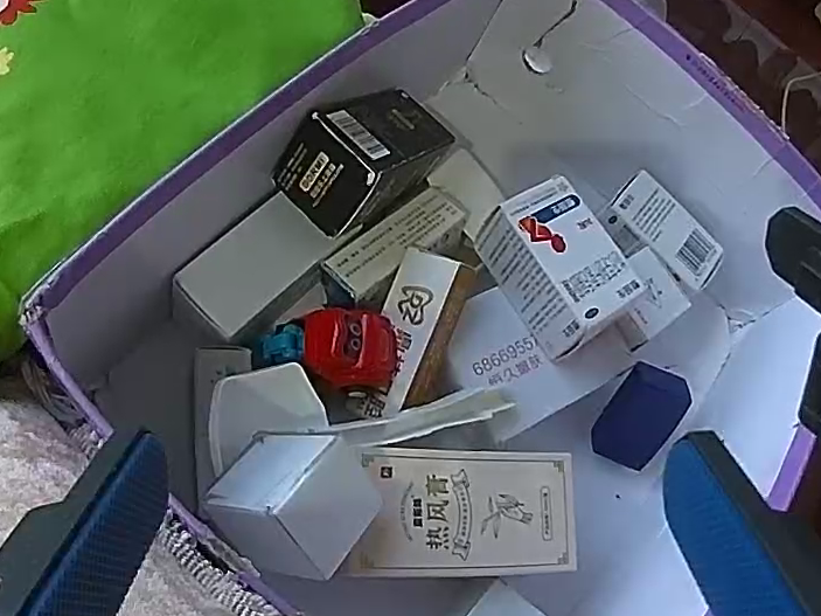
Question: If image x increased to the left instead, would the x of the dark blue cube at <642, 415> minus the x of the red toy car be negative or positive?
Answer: negative

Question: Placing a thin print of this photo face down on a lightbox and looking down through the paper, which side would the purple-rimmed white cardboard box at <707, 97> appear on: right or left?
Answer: left

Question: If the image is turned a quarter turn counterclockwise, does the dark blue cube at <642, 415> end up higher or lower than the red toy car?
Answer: higher

